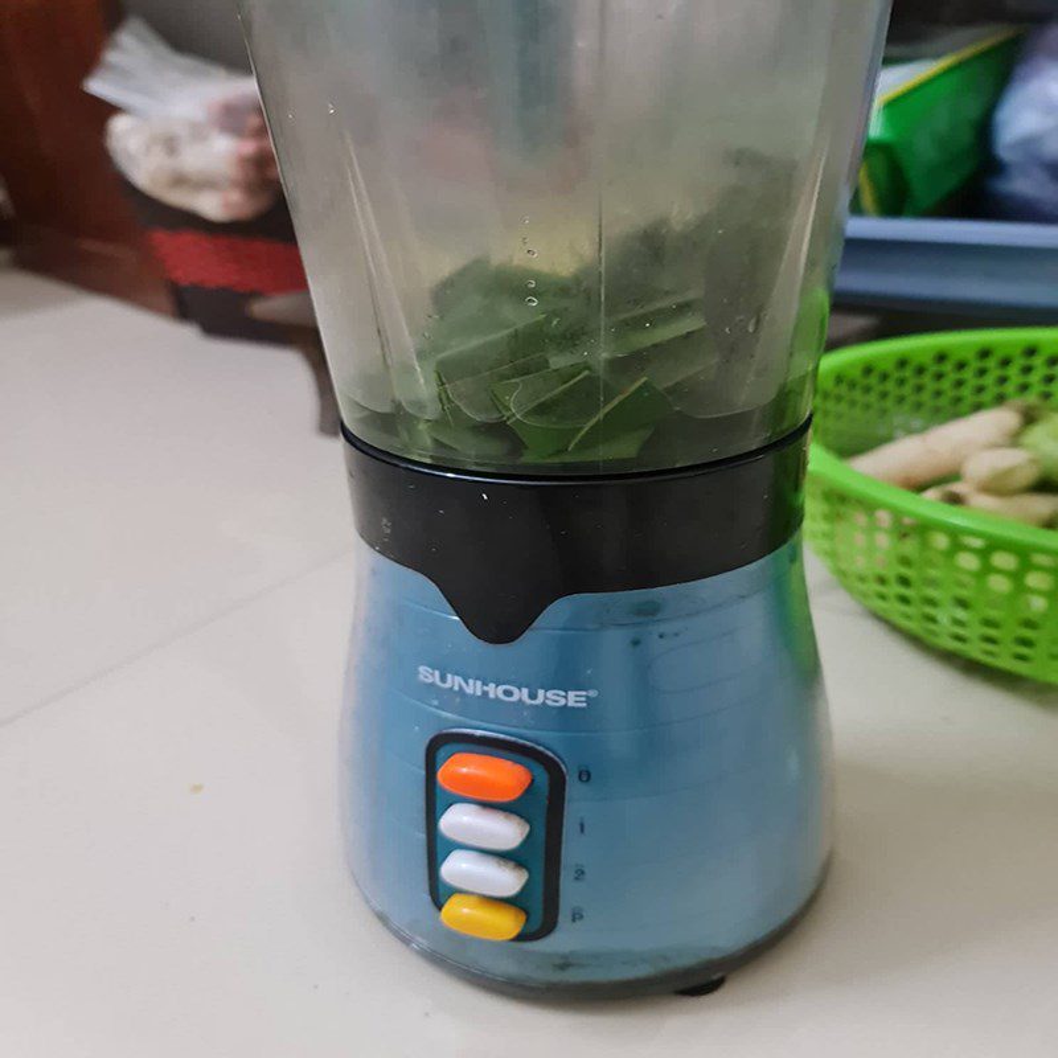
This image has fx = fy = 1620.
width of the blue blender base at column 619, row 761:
161 mm.
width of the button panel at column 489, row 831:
44 mm.
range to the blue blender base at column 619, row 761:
524 mm.
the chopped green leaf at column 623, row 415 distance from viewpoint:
510 mm.
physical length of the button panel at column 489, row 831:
68 mm.
